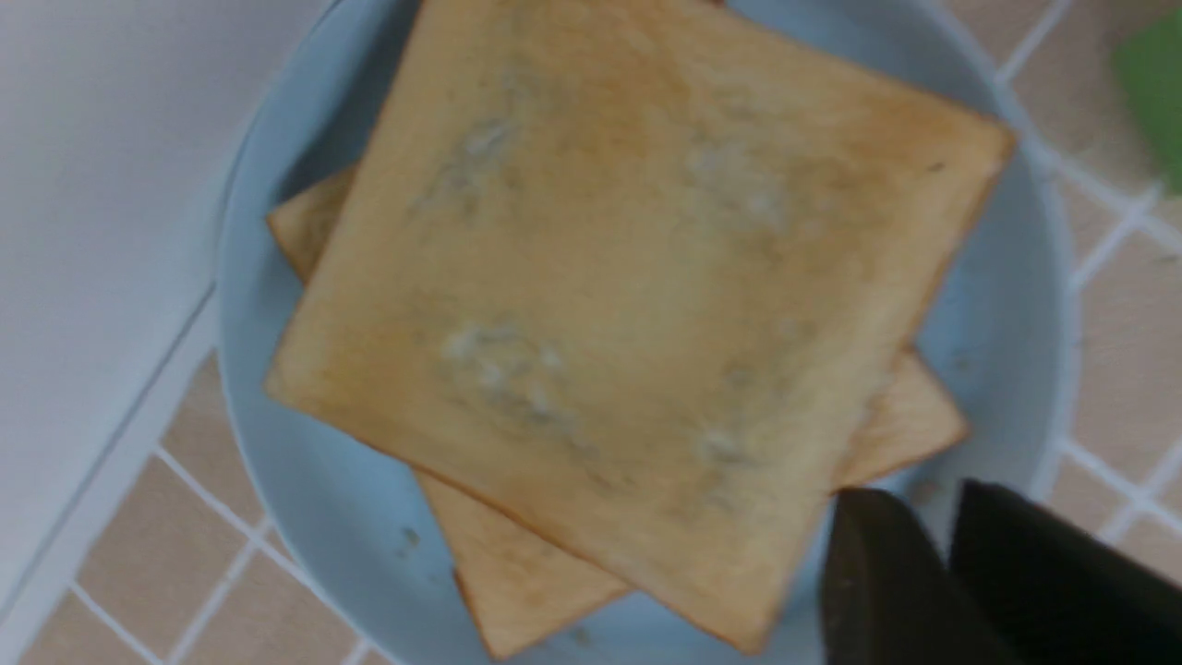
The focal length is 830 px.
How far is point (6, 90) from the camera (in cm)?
15.0
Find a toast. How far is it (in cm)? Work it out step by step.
Location: (658, 215)
Opposite edges: (372, 135), (878, 391)
Size in the image = √((878 - 372)² + (391 - 135)²) = 567 px
True size ≈ 11.3 cm
Distance = focal length · true size / size in the image = 830 · 11.3 / 567 = 16.5 cm
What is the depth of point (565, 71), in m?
0.166
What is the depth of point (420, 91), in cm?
17.1
